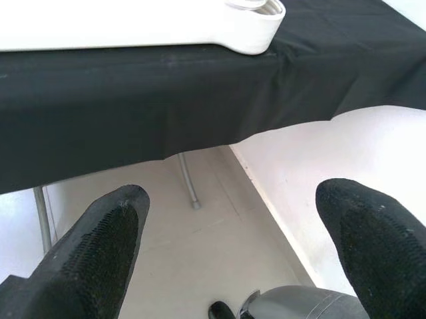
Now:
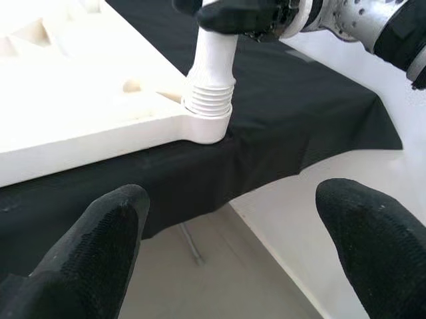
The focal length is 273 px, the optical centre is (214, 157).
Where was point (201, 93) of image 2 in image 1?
out of view
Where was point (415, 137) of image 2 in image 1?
out of view
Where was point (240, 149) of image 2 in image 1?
[281, 71]
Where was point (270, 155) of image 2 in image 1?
[309, 89]
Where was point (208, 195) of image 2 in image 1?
[232, 122]
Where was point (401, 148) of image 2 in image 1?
out of view
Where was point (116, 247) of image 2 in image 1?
on the gripper
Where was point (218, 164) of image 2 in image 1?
[254, 83]
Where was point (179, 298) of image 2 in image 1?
[171, 236]
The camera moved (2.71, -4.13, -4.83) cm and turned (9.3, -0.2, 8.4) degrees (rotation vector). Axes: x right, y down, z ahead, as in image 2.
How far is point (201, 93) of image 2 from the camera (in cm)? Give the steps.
Match in image 1: out of view, so can't triangulate
Estimated depth ≈ 27.3 cm
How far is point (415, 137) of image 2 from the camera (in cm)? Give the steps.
Match in image 1: out of view, so can't triangulate
Estimated depth ≈ 49.5 cm
